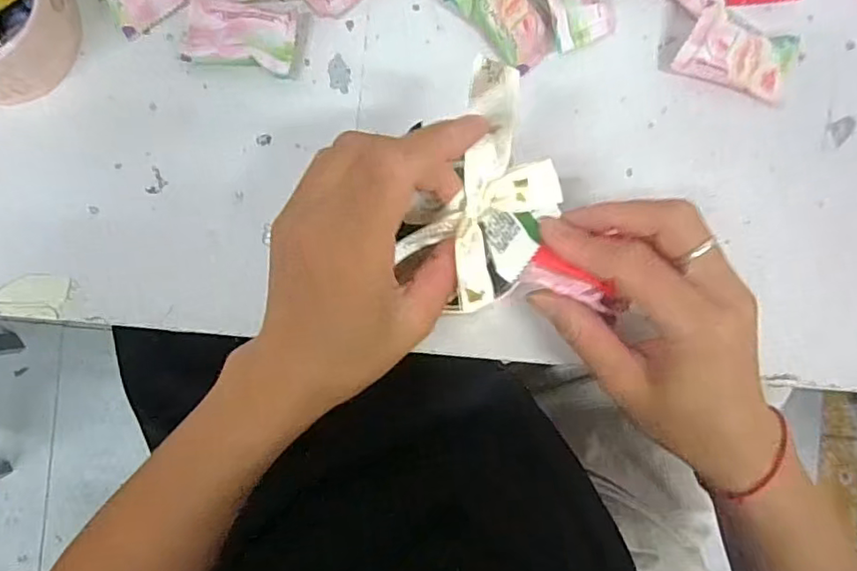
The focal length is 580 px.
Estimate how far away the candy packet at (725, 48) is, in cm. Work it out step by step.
Opposite edges: (685, 34), (787, 77)
True size ~ 5.9 cm
Size in the image = sqrt((787 - 685)**2 + (77 - 34)**2) = 111 px
Depth = focal length * true size / size in the image = 580 * 5.9 / 111 = 30.8 cm
